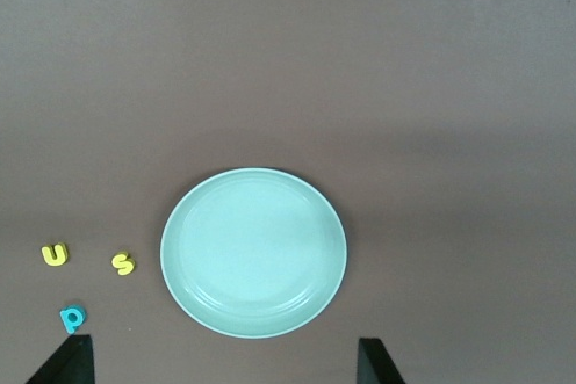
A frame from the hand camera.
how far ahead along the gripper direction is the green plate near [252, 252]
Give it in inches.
13.0 inches from the fingertips.

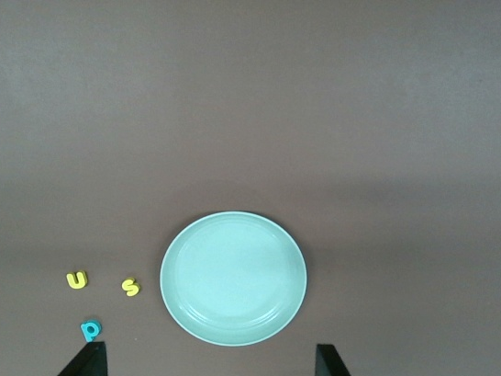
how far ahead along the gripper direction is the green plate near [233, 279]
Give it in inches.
13.1 inches from the fingertips.

